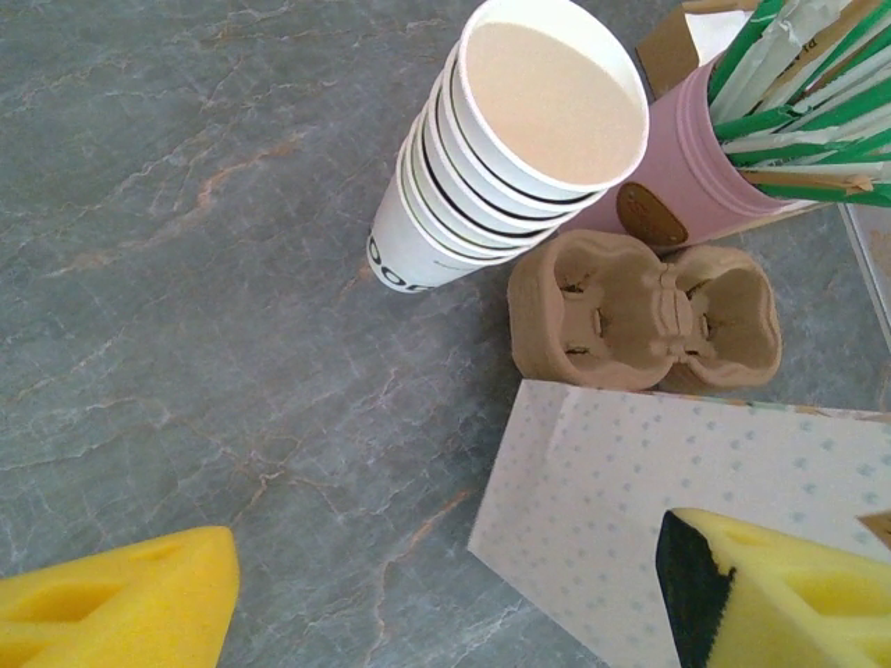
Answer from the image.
How far away from the viewer does the pulp cup carrier at (641, 308) sit? In m, please.
0.378 metres
For alignment with the pulp cup carrier at (641, 308), is a rightward move of the end effector required? Answer yes or no.
yes
